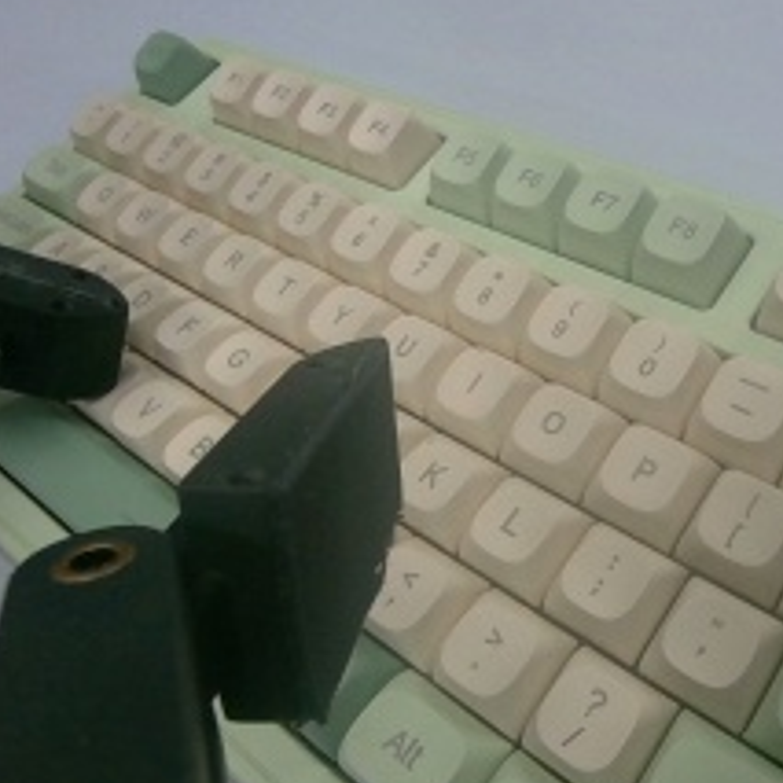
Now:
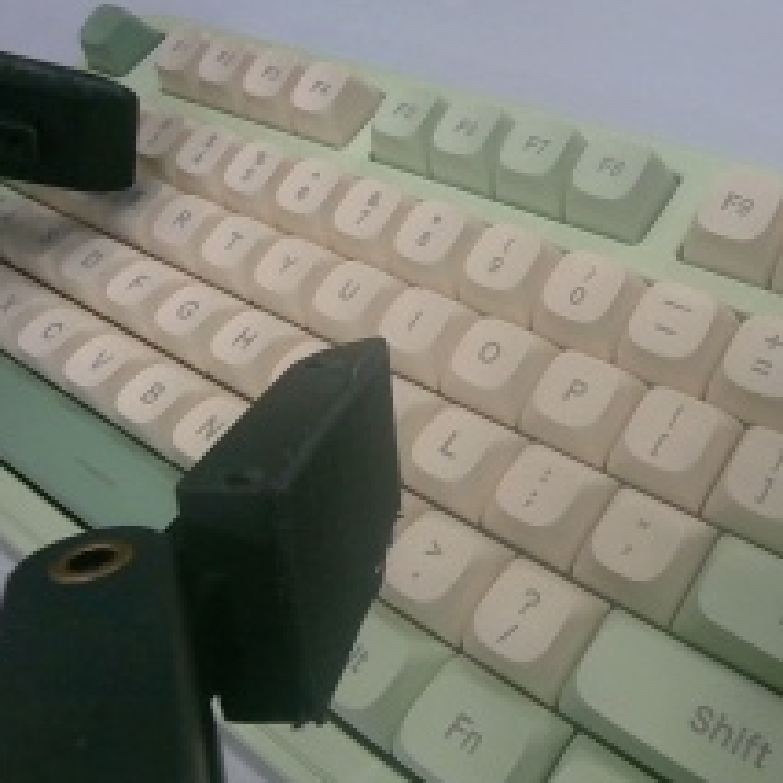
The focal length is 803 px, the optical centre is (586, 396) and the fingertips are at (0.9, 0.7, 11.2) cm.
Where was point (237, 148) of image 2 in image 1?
[292, 188]
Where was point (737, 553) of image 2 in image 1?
out of view
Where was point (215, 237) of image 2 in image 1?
[267, 280]
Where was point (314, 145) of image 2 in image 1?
[370, 185]
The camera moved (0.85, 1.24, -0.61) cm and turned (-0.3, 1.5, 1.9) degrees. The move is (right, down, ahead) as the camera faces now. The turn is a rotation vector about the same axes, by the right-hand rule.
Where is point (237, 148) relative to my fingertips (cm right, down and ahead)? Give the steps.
In image 1: (292, 188)
Lens distortion: small
Without the rotation = (292, 188) rotated by (0.3, -1.5, -1.9) degrees = (261, 192)
Parallax in y = 192 - 148 = 44 px
Pixels from centre = 192 - 396 = -204 px
Depth = (focal length * move down - pixels from centre * move ahead) / parallax = (803 * 1.24 - (-204) * (-0.61)) / 44 = (995.72 - 124.44) / 44 = 871.28 / 44 = 19.8 cm
Right of the camera = (x - centre x) * depth / focal length = (237 - 586) * 19.8 / 803 = -8.6 cm
Down from the camera = (y - centre y) * depth / focal length = (148 - 396) * 19.8 / 803 = -6.1 cm
From the fingertips = (right, down, depth) - fingertips = (-8.6, -6.1, 19.8) - (0.9, 0.7, 11.2) = (-9.5, -6.8, 8.6) cm
Between the fingers? no
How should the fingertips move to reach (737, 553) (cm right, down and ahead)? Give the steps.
In image 1: out of view, so can't triangulate
Estimated depth ~ 12.1 cm
Right of the camera = (x - centre x) * depth / focal length = (737 - 586) * 12.1 / 803 = 2.3 cm
Down from the camera = (y - centre y) * depth / focal length = (553 - 396) * 12.1 / 803 = 2.4 cm
From the fingertips = (right, down, depth) - fingertips = (2.3, 2.4, 12.1) - (0.9, 0.7, 11.2) = (1.4, 1.7, 0.9) cm
Between the fingers? no
